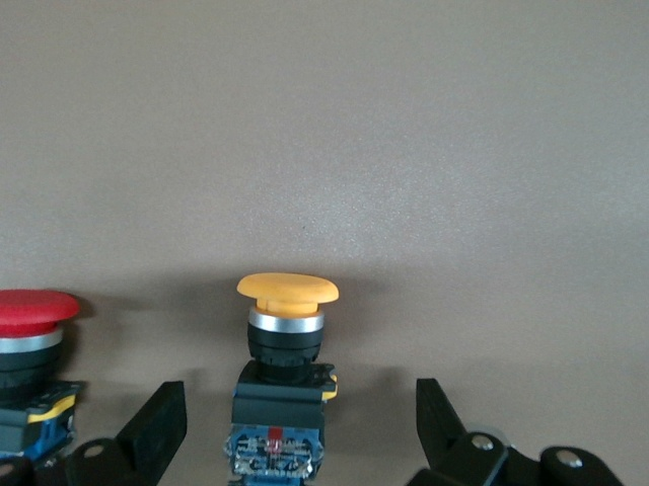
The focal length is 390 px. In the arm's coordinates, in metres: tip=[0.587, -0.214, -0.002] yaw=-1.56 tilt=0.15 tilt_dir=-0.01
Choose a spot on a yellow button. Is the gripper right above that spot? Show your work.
Yellow button: pixel (282, 294)
Where the gripper would land: (301, 387)
Offset right in the picture ≈ -0.006 m
Offset up in the picture ≈ 0.040 m
Picture right, in the arm's axes = (cos(yaw), sin(yaw)) = (cos(-1.56), sin(-1.56)) = (0.011, -1.000)
Picture up, in the arm's axes = (-sin(yaw), cos(yaw)) = (1.000, 0.011)
Move = offset right × picture right + offset up × picture up = -0.006 × (0.011, -1.000) + 0.040 × (1.000, 0.011) = (0.040, 0.006) m
Goal = tip + move = (0.587, -0.214) + (0.040, 0.006) = (0.627, -0.208) m
Distance to move = √(0.040² + 0.006²) = 0.040 m
Lined up (within 0.02 m)? 0.040 ≥ 0.02, so no
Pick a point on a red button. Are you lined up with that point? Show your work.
Red button: pixel (30, 313)
Where the gripper would land: (301, 387)
Offset right in the picture ≈ -0.104 m
Offset up in the picture ≈ 0.033 m
Picture right, in the arm's axes = (cos(yaw), sin(yaw)) = (cos(-1.56), sin(-1.56)) = (0.011, -1.000)
Picture up, in the arm's axes = (-sin(yaw), cos(yaw)) = (1.000, 0.011)
Move = offset right × picture right + offset up × picture up = -0.104 × (0.011, -1.000) + 0.033 × (1.000, 0.011) = (0.032, 0.104) m
Goal = tip + move = (0.587, -0.214) + (0.032, 0.104) = (0.619, -0.110) m
Distance to move = √(0.032² + 0.104²) = 0.109 m
Lined up (within 0.02 m)? 0.109 ≥ 0.02, so no
